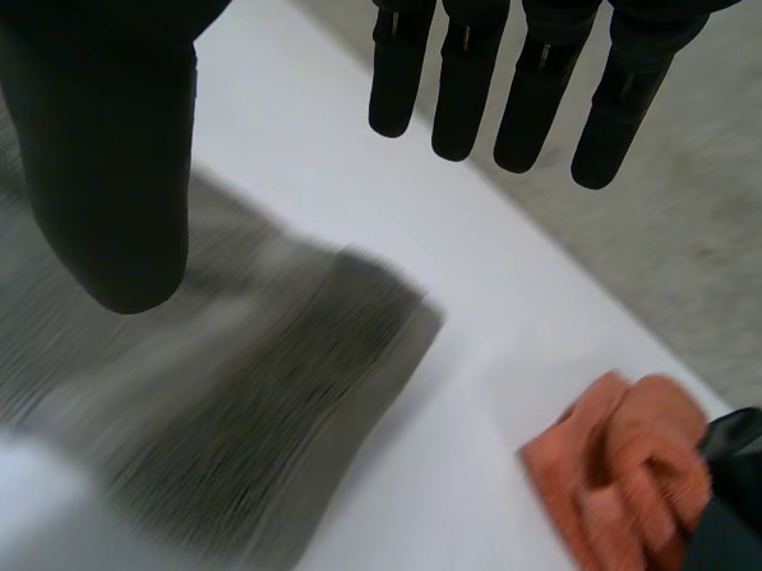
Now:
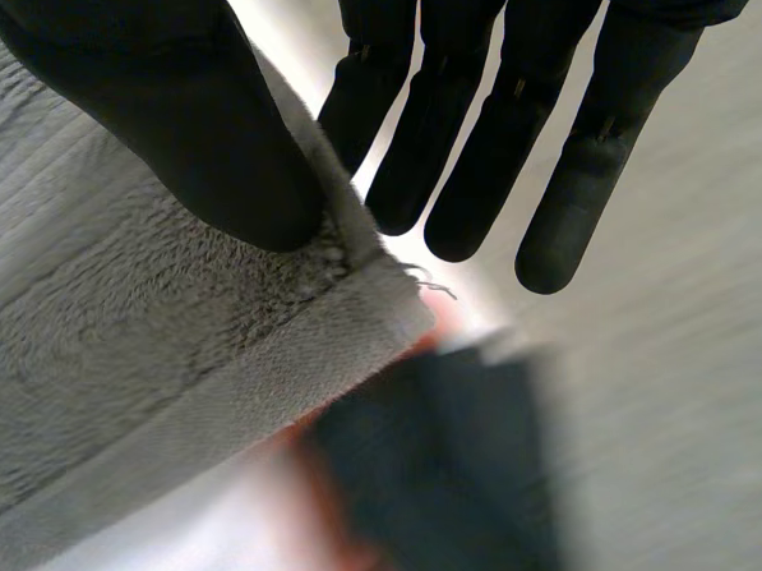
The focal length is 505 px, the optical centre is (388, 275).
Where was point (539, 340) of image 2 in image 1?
[750, 402]
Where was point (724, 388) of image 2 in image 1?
out of view
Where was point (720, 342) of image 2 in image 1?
out of view
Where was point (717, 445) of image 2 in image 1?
out of view
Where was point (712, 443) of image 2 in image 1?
out of view
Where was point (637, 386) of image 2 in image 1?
out of view
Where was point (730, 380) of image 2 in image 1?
out of view
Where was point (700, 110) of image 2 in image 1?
out of view
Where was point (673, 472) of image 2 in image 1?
out of view
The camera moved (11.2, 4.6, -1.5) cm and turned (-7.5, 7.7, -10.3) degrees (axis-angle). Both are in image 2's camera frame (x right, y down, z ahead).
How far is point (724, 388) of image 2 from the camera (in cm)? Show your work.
Match in image 1: out of view, so can't triangulate
Depth ≈ 56.9 cm
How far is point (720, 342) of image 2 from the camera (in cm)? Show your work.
Match in image 1: out of view, so can't triangulate
Depth ≈ 55.5 cm
